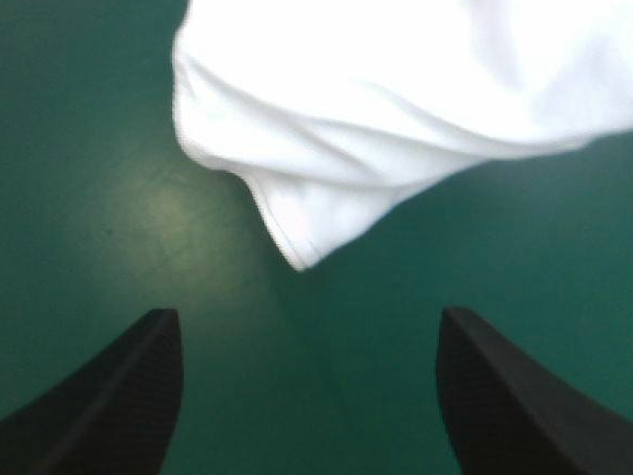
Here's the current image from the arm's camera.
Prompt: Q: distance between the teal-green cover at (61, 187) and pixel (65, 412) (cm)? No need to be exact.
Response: 13 centimeters.

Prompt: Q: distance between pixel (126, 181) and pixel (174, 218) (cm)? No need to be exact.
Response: 2 centimeters.

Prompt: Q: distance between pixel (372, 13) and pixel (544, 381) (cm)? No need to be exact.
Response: 11 centimeters.

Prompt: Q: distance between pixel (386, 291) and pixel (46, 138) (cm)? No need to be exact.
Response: 13 centimeters.

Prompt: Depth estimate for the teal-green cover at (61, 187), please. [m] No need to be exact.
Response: 0.19 meters.

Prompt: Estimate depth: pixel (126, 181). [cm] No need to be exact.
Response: 18 centimeters.

